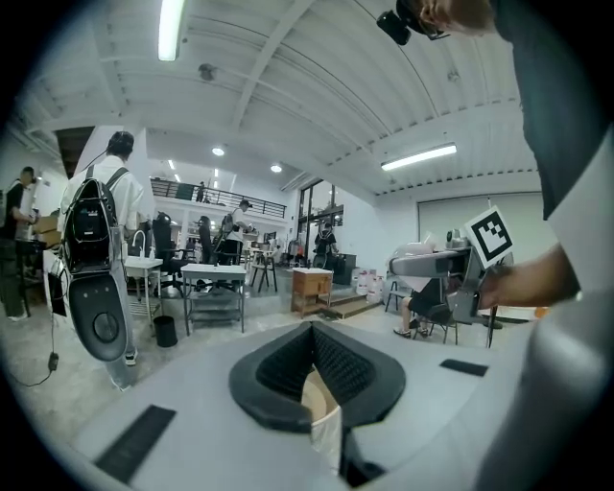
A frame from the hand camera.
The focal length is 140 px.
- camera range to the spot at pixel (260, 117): 158.6 centimetres
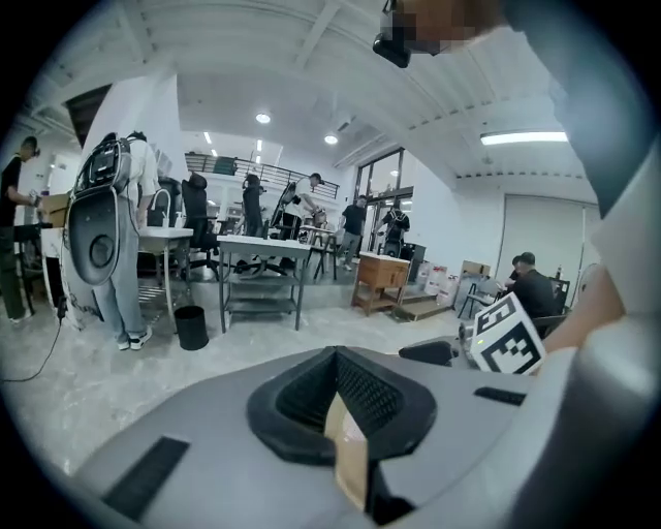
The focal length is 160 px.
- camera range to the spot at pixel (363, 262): 202.9 centimetres
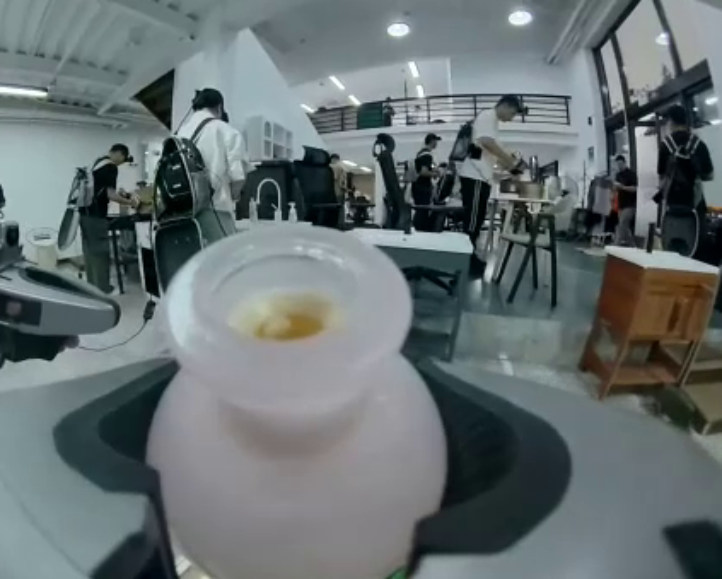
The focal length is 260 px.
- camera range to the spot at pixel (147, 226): 162.6 centimetres
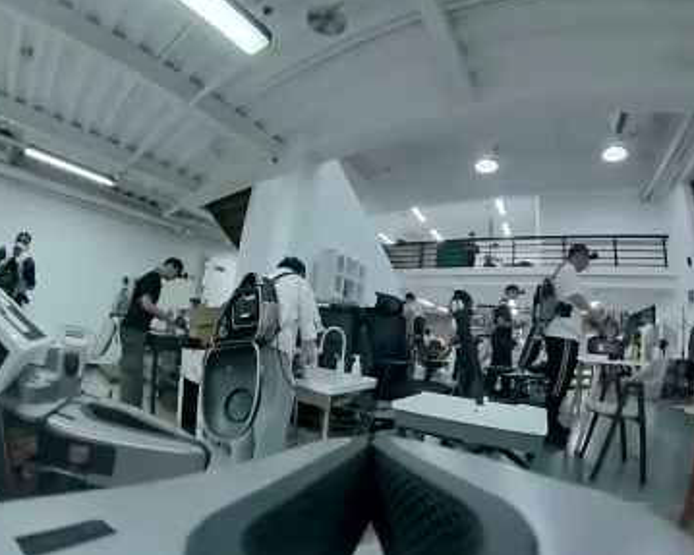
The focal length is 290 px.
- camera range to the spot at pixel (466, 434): 107.8 centimetres
